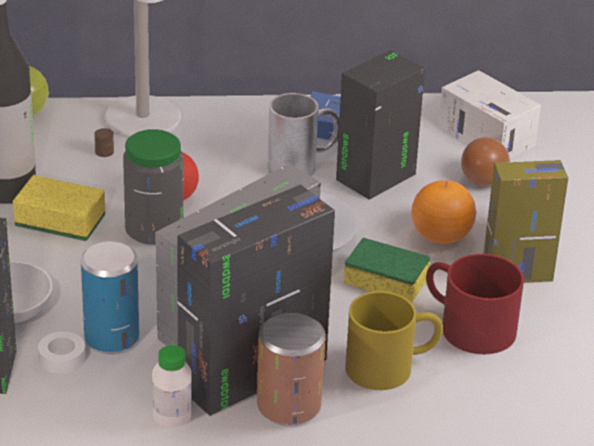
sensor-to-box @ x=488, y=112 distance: 8.0 feet
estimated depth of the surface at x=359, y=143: 7.7 feet
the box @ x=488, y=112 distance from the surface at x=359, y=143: 0.7 feet
